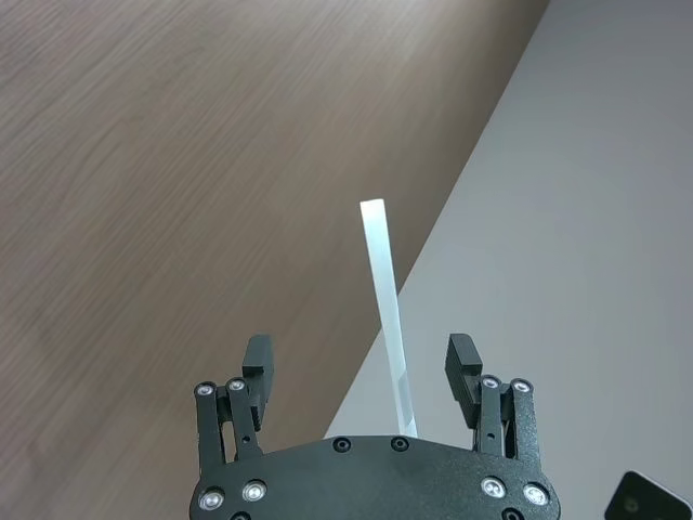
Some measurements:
How far is the point at 554,130 from where the picture was taken in cm? A rough figure will do. Return JSON.
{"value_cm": 77}
How far away does the point at 130,492 sit from the point where this was shot in cm? A rough figure will do. Return JSON.
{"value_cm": 43}
Say which is nearer to the lens: the point at 654,394 or the point at 514,499. Return JSON.
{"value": "point at 514,499"}
